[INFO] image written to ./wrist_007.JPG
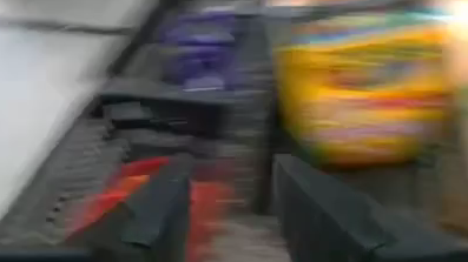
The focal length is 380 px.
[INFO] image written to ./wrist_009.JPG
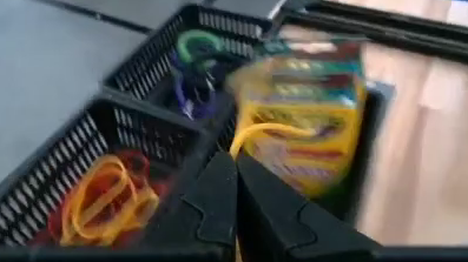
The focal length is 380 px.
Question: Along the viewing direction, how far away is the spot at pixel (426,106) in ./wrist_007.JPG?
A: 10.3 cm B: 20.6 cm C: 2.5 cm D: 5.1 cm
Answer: B

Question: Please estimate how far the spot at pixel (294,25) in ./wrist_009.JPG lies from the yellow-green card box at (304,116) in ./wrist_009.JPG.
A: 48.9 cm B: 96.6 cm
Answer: A

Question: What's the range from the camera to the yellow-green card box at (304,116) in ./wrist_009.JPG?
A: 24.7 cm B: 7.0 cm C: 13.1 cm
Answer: A

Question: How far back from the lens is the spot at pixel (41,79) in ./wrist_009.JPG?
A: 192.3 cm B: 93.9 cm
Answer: A

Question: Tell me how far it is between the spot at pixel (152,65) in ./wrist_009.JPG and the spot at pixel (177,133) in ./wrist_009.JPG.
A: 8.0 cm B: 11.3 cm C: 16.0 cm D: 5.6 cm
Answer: B

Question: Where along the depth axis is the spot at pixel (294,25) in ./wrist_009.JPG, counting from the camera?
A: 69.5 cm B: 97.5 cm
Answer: A

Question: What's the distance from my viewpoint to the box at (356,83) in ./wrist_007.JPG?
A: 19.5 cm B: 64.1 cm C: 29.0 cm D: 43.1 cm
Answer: A

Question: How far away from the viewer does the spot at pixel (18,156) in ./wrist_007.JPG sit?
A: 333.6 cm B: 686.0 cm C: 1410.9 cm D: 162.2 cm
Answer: D

